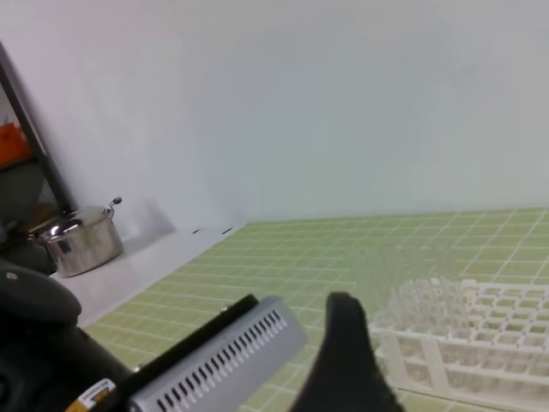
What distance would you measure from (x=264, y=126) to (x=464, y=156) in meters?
0.43

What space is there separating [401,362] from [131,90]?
112.6 centimetres

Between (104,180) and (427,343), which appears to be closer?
(427,343)

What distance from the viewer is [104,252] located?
1483mm

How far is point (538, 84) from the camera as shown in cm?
73.8

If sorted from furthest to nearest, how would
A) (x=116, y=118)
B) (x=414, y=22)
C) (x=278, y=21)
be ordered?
1. (x=116, y=118)
2. (x=278, y=21)
3. (x=414, y=22)

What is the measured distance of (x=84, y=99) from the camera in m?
1.57

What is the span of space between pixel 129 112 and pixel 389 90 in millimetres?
806

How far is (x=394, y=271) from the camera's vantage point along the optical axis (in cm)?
76.2

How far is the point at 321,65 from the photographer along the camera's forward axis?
0.96m

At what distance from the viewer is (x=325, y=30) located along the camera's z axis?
3.035 feet

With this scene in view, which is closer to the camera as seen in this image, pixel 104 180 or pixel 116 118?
pixel 116 118

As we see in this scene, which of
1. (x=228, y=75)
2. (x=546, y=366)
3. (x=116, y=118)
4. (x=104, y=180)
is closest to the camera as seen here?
(x=546, y=366)

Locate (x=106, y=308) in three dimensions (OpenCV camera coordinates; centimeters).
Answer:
(-32.8, 18.1, 108.4)

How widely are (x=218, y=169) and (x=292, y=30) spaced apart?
427 mm

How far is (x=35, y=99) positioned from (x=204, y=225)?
2.709ft

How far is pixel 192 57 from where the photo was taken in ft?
3.88

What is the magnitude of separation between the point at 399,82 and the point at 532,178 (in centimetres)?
25.8

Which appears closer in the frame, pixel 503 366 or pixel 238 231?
pixel 503 366

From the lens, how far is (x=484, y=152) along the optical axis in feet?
2.74

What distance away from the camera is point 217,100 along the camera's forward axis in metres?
1.19

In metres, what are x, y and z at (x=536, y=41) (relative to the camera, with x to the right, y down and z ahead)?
(0.368, -0.244, 0.713)

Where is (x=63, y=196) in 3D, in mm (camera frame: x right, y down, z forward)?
(-749, -89, 1944)
